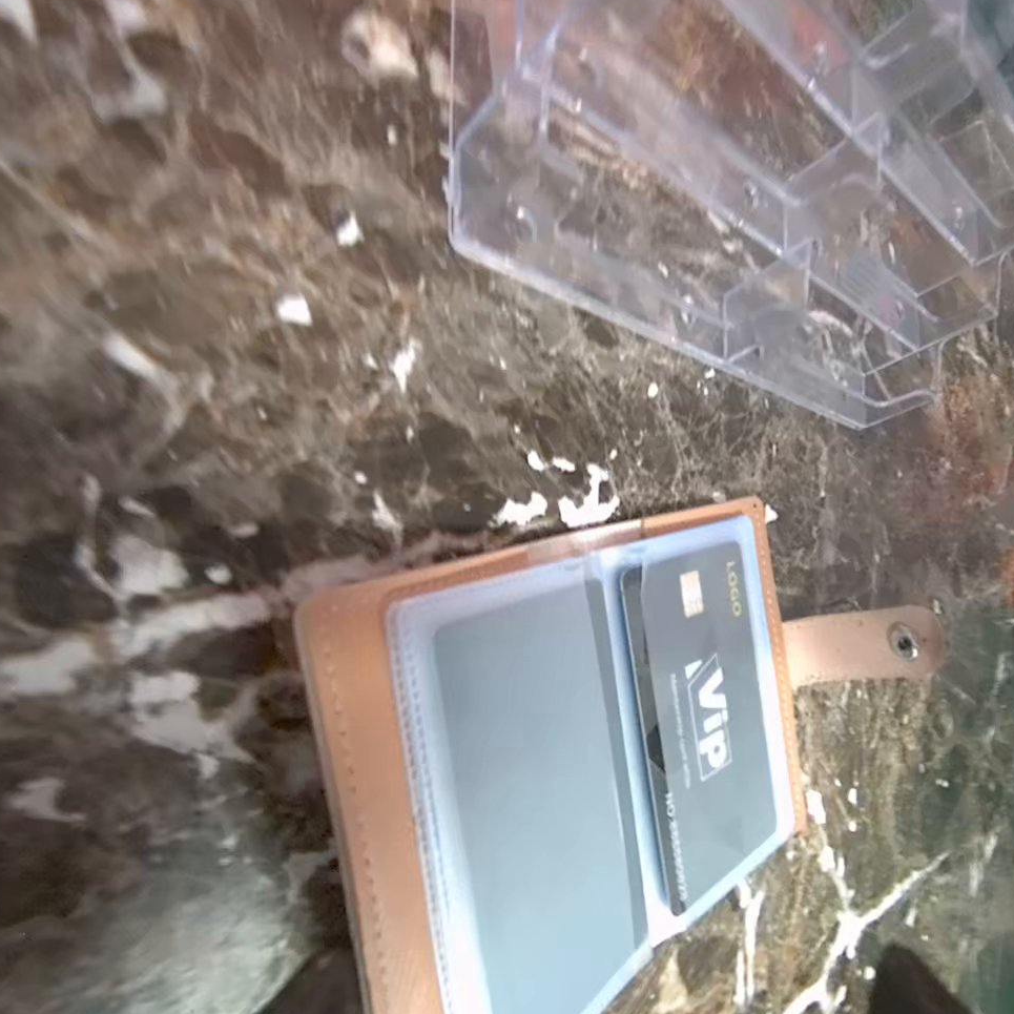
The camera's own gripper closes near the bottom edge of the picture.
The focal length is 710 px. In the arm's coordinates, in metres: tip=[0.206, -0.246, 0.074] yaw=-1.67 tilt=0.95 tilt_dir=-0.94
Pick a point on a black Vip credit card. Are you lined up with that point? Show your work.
Black Vip credit card: at (704, 720)
Going straight down, the gripper lands at: (407, 900)
Offset right in the image ≈ 0.090 m
Offset up in the image ≈ 0.026 m
Image right, in the arm's axes = (cos(yaw), sin(yaw)) = (cos(-1.67), sin(-1.67)) = (-0.099, -0.995)
Image up, in the arm's axes = (-sin(yaw), cos(yaw)) = (0.995, -0.099)
Move = offset right × image right + offset up × image up = 0.090 × (-0.099, -0.995) + 0.026 × (0.995, -0.099) = (0.017, -0.092) m
Target = tip + move = (0.206, -0.246) + (0.017, -0.092) = (0.223, -0.338) m
Distance to move = √(0.017² + (-0.092)²) = 0.094 m
Lined up (within 0.02 m)? 0.094 ≥ 0.02, so no
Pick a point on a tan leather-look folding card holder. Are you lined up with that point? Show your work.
Tan leather-look folding card holder: at (551, 694)
Going straight down, the gripper lands at: (407, 900)
Offset right in the image ≈ 0.034 m
Offset up in the image ≈ 0.035 m
Image right, in the arm's axes = (cos(yaw), sin(yaw)) = (cos(-1.67), sin(-1.67)) = (-0.099, -0.995)
Image up, in the arm's axes = (-sin(yaw), cos(yaw)) = (0.995, -0.099)
Move = offset right × image right + offset up × image up = 0.034 × (-0.099, -0.995) + 0.035 × (0.995, -0.099) = (0.031, -0.037) m
Target = tip + move = (0.206, -0.246) + (0.031, -0.037) = (0.237, -0.283) m
Distance to move = √(0.031² + (-0.037)²) = 0.048 m
Lined up (within 0.02 m)? 0.048 ≥ 0.02, so no
